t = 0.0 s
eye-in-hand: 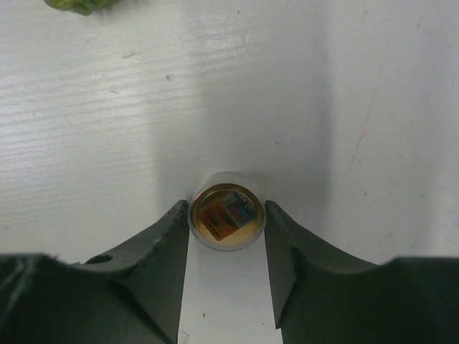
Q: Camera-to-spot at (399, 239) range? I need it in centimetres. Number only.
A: 15.3
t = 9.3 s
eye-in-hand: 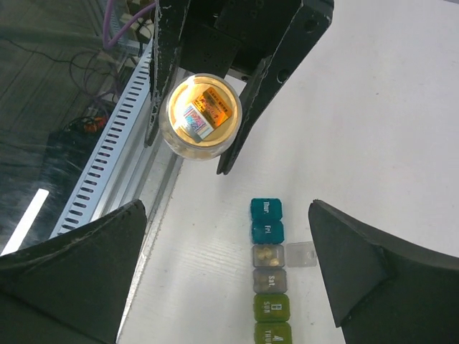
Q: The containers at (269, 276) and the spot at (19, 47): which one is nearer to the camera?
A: containers at (269, 276)
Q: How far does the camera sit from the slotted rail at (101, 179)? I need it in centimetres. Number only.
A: 37.9
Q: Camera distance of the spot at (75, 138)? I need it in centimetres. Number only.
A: 39.8
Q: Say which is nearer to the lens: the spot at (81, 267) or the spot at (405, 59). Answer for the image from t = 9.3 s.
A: spot at (81, 267)
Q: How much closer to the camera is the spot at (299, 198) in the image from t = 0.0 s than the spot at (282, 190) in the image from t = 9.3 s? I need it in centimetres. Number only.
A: 24.3
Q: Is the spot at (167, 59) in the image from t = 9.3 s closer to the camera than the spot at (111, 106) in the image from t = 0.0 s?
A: no
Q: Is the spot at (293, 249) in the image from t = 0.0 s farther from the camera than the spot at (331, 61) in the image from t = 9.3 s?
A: no
